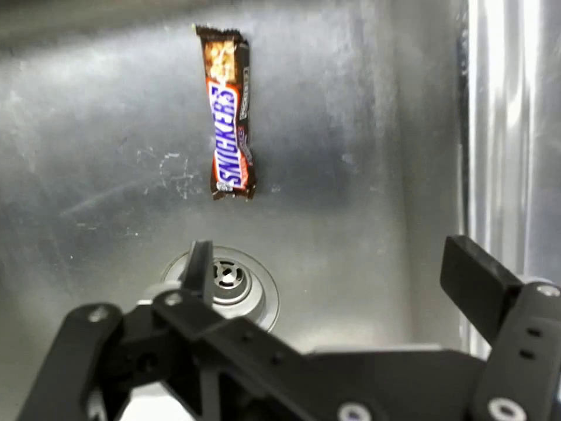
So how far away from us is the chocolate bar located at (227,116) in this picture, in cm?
31.2 cm.

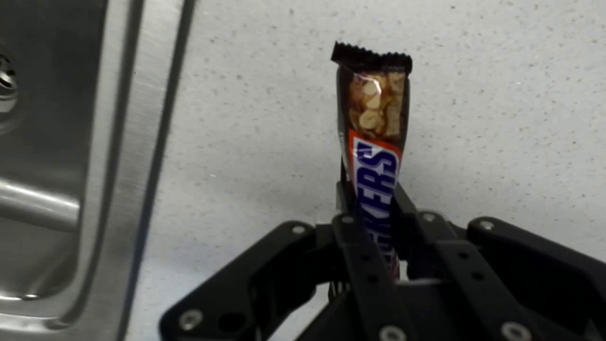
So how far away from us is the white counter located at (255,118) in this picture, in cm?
24.3 cm.

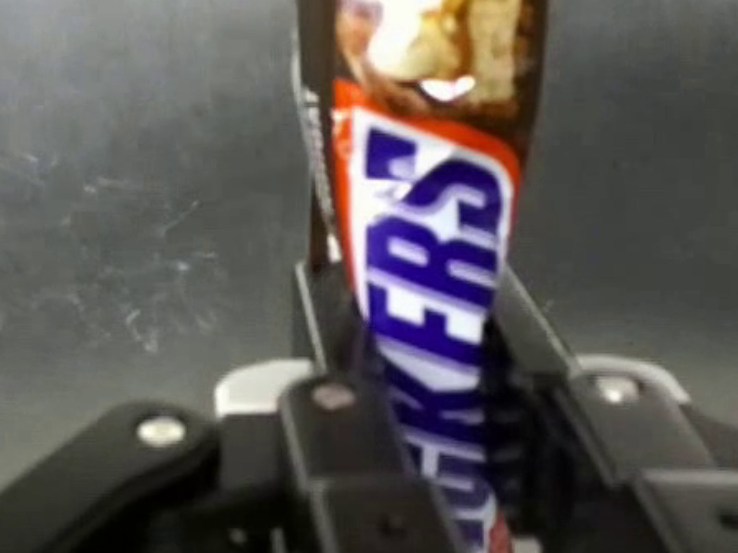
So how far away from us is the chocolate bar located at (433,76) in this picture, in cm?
14.2 cm.

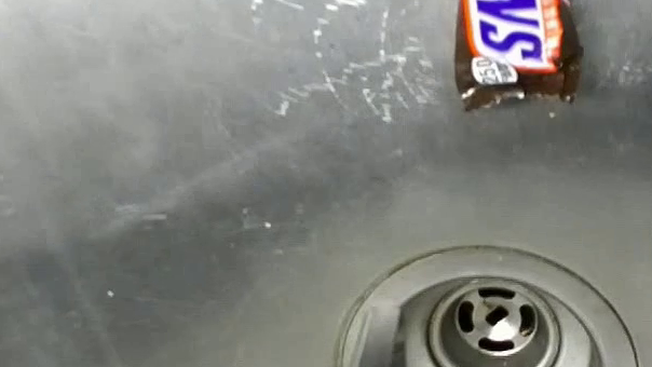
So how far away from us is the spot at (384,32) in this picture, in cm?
25.0 cm.

